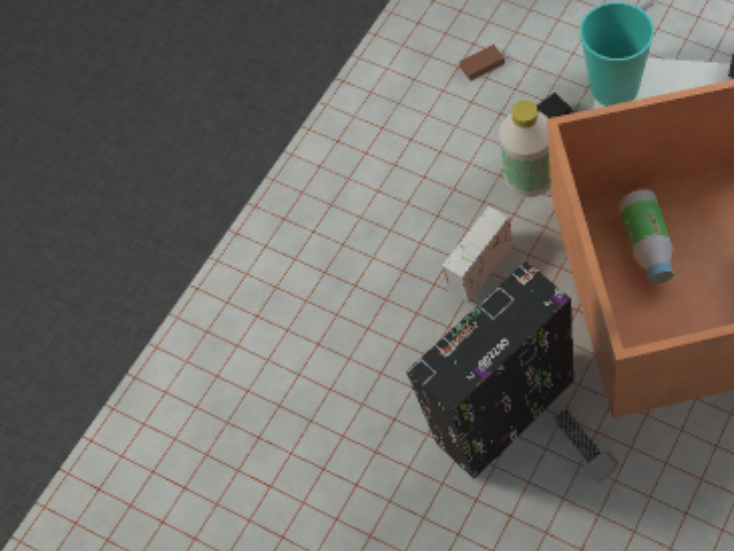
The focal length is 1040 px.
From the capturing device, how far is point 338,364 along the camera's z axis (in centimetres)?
124.4

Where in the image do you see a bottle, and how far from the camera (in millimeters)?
(525, 149), 1219 millimeters

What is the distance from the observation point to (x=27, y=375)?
92.37 inches

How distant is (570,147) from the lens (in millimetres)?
1182

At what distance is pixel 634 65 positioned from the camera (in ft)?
4.117

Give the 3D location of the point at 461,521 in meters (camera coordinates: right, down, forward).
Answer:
(0.102, 0.270, 1.126)

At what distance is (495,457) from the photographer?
1149mm

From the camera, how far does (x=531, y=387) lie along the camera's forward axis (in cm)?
107.9

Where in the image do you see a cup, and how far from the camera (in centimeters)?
[616, 41], 132.7 centimeters

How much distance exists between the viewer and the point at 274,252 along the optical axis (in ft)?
4.373

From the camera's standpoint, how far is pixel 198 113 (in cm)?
259.6
